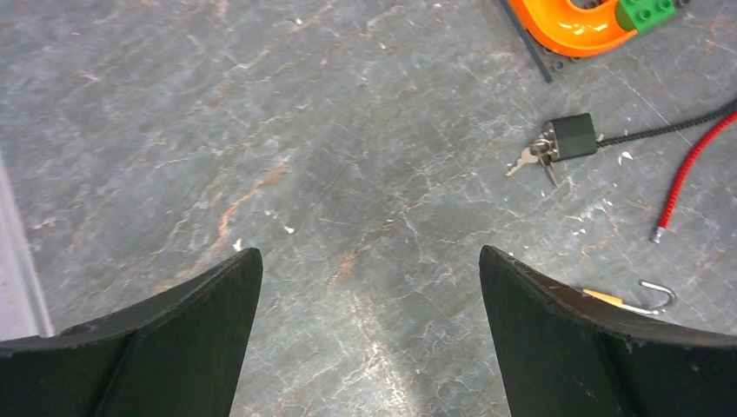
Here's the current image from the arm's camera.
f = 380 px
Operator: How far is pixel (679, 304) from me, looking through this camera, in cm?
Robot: That's 29.3 cm.
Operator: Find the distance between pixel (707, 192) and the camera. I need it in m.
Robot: 0.298 m from the camera.
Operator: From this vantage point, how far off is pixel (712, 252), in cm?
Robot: Approximately 29.4 cm.
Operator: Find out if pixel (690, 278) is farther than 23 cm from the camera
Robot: yes
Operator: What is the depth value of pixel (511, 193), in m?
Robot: Pixel (511, 193) sits about 0.309 m away.
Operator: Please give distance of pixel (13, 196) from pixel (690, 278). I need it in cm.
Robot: I'd say 58.7 cm.
